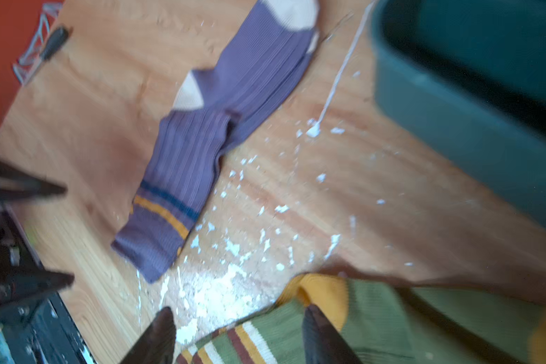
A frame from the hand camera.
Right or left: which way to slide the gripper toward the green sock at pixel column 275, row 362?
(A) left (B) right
B
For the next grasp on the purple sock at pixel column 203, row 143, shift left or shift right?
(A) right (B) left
B
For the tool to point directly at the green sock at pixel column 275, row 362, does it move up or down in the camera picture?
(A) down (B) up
A
